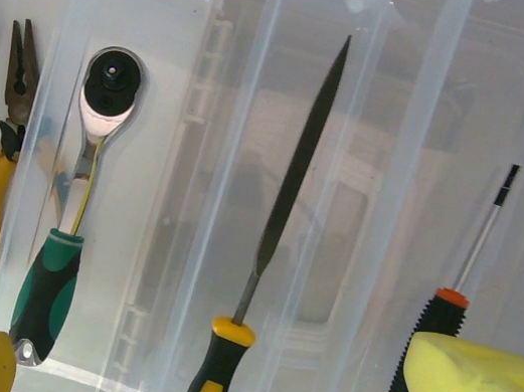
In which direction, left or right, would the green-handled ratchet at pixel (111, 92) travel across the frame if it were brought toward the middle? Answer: right
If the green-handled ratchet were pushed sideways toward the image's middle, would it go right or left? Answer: right
